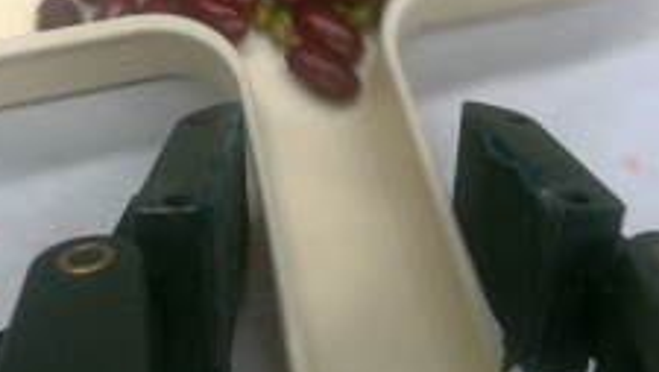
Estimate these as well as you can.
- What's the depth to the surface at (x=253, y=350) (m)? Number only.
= 0.10
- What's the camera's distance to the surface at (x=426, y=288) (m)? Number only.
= 0.10
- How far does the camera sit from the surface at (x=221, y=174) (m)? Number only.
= 0.08
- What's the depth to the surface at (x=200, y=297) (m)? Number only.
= 0.08
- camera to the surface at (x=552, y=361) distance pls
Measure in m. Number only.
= 0.08
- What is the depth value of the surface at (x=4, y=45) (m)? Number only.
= 0.10
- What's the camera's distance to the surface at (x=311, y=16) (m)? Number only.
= 0.11
